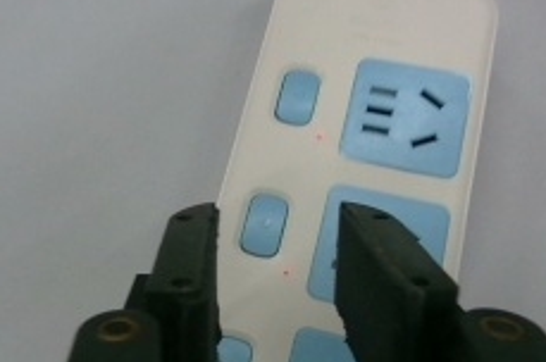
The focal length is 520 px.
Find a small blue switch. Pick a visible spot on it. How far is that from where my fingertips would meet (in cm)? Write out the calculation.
Where the fingertips would meet: pixel (280, 244), depth ≈ 11.4 cm
Small blue switch: pixel (268, 220), depth ≈ 15.2 cm
Ahead = object depth - fingertip depth = 15.2 - 11.4 = 3.8 cm
Right of the fingertips ≈ 0.0 cm
Down from the fingertips ≈ -0.4 cm
Distance = √(ahead² + right² + down²) = √(3.8² + 0.0² + (-0.4)²) = 3.8 cm
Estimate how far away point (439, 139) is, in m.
0.151
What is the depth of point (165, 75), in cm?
20.5
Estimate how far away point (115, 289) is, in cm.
18.3
